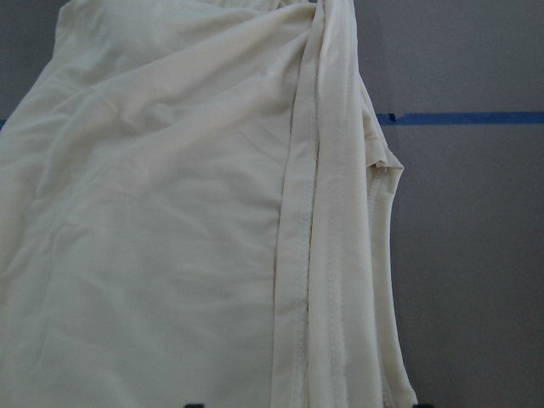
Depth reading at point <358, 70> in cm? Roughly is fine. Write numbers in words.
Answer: twenty-nine centimetres
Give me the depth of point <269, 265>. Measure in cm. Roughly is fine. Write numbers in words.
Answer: twenty-four centimetres
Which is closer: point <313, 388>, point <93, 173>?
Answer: point <313, 388>
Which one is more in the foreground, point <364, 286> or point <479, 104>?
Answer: point <364, 286>
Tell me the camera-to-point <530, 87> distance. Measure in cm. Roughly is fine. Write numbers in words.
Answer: twenty-eight centimetres
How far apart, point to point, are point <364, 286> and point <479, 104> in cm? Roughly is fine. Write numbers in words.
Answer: sixteen centimetres
